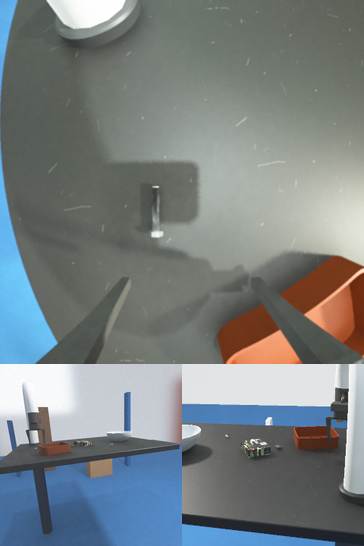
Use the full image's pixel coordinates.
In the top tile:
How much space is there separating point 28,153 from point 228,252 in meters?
0.200

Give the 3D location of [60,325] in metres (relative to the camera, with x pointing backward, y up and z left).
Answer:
(-0.164, -0.150, 0.126)

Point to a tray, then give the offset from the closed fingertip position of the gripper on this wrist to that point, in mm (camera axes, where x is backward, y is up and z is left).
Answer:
(306, 296), offset (-7, -27, -98)

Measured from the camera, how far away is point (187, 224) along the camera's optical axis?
16.6 cm

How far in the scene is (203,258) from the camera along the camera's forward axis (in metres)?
0.166

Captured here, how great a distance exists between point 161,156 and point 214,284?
0.115 meters

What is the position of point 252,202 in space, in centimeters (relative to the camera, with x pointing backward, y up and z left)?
(-16.7, -1.7, -5.7)

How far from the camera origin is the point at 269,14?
169mm

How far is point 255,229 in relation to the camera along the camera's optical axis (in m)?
0.167

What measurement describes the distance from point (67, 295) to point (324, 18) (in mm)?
422

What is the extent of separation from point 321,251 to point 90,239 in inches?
8.29

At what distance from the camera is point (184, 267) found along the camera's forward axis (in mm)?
166

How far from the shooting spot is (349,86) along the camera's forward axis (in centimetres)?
16.9

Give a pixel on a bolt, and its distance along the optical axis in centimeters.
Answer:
(156, 214), 15.9 centimeters

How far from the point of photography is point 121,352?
16.4 cm

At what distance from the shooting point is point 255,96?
0.168 meters
